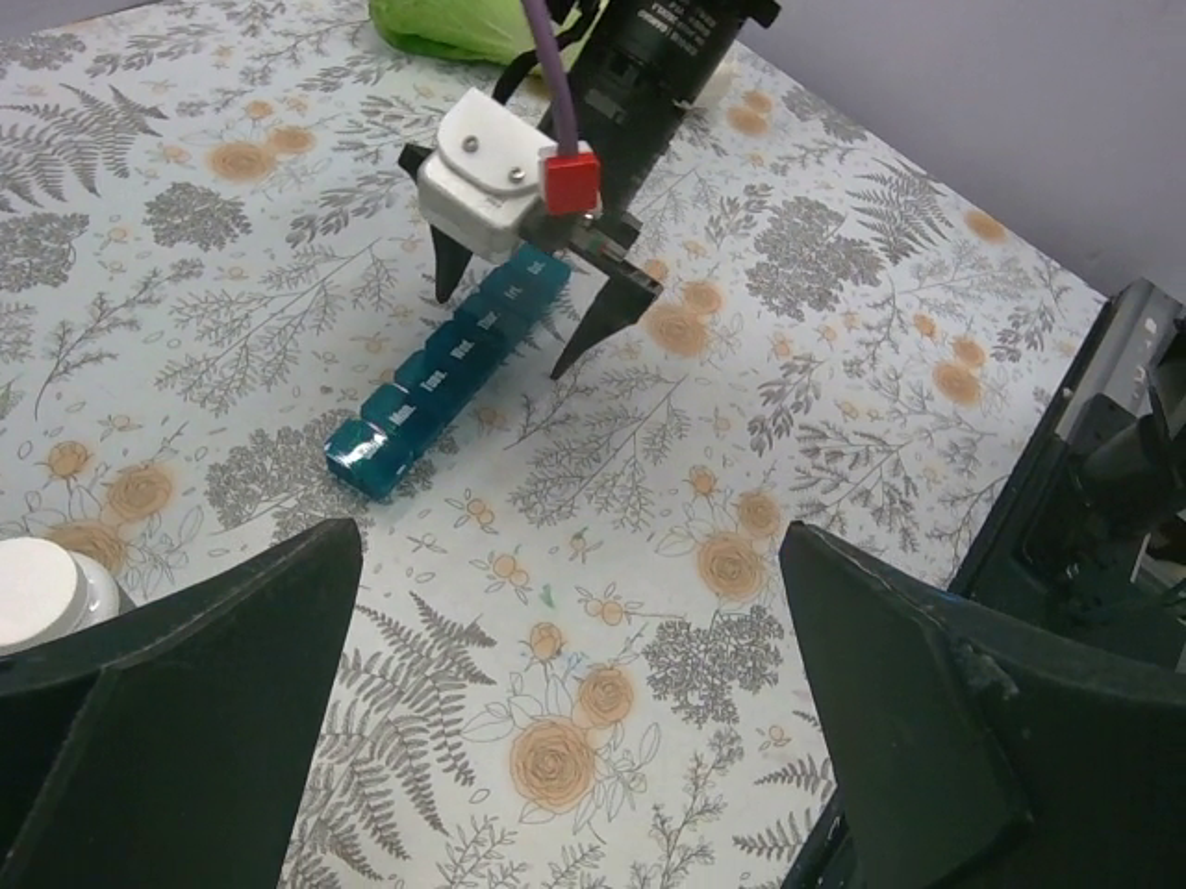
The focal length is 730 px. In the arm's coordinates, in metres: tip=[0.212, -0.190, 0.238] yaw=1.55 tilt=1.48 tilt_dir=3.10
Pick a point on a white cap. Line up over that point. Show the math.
White cap: at (43, 584)
Where the gripper would land: (456, 758)
Error right in the image ≈ -0.152 m
Error up in the image ≈ 0.029 m
Image right, in the arm's axes = (cos(yaw), sin(yaw)) = (cos(1.55), sin(1.55)) = (0.021, 1.000)
Image up, in the arm's axes = (-sin(yaw), cos(yaw)) = (-1.000, 0.021)
Move = error right × image right + error up × image up = -0.152 × (0.021, 1.000) + 0.029 × (-1.000, 0.021) = (-0.032, -0.151) m
Goal = tip + move = (0.212, -0.190) + (-0.032, -0.151) = (0.180, -0.341) m
Distance to move = √((-0.032)² + (-0.151)²) = 0.154 m
Lined up already (within 0.02 m)? 0.154 ≥ 0.02, so no
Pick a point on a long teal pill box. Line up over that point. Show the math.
Long teal pill box: at (404, 415)
Where the gripper would land: (456, 758)
Error right in the image ≈ -0.046 m
Error up in the image ≈ 0.162 m
Image right, in the arm's axes = (cos(yaw), sin(yaw)) = (cos(1.55), sin(1.55)) = (0.021, 1.000)
Image up, in the arm's axes = (-sin(yaw), cos(yaw)) = (-1.000, 0.021)
Move = error right × image right + error up × image up = -0.046 × (0.021, 1.000) + 0.162 × (-1.000, 0.021) = (-0.163, -0.043) m
Goal = tip + move = (0.212, -0.190) + (-0.163, -0.043) = (0.049, -0.233) m
Distance to move = √((-0.163)² + (-0.043)²) = 0.169 m
Lined up already (within 0.02 m)? 0.169 ≥ 0.02, so no
